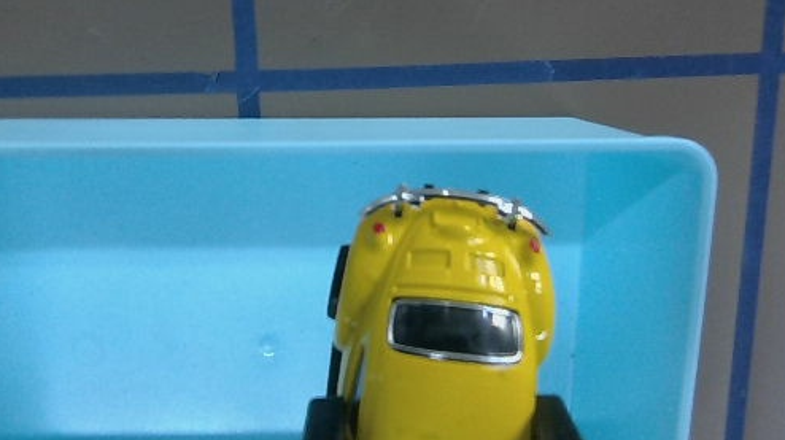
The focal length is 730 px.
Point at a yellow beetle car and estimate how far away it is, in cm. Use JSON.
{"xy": [445, 308], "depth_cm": 14.0}
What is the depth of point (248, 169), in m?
0.34
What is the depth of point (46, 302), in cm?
34.8
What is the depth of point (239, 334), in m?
0.35
